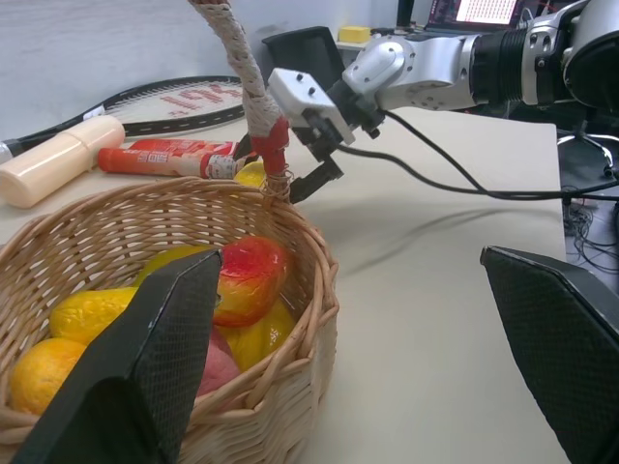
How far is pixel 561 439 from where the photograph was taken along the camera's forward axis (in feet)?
0.23

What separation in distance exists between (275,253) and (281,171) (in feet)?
0.18

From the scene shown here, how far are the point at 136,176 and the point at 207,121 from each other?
0.18 meters

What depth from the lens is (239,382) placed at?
14.7cm

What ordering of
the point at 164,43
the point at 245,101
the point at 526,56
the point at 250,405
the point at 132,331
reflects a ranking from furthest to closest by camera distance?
the point at 164,43 > the point at 526,56 > the point at 245,101 > the point at 250,405 > the point at 132,331

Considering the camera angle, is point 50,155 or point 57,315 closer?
point 57,315

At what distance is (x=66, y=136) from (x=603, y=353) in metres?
0.60

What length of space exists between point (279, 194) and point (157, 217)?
0.10m

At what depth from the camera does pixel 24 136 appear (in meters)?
0.61

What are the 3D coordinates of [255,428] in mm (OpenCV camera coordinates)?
(-22, 83, 162)

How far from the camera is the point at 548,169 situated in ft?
1.67

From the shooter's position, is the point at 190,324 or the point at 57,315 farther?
the point at 57,315

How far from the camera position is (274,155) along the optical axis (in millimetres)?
234

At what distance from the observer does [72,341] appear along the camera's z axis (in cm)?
23.7

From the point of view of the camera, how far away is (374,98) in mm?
352

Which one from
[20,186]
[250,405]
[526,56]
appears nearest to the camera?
[250,405]

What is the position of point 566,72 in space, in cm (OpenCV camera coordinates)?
(18.9, -11.9, 27.3)

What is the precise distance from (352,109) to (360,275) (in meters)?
0.15

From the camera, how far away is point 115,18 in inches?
28.64

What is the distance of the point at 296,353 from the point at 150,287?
0.11 meters

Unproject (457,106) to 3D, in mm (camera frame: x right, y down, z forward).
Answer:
(136, -116, 343)

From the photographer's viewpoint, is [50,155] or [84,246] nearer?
[84,246]

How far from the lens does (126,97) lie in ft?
2.47
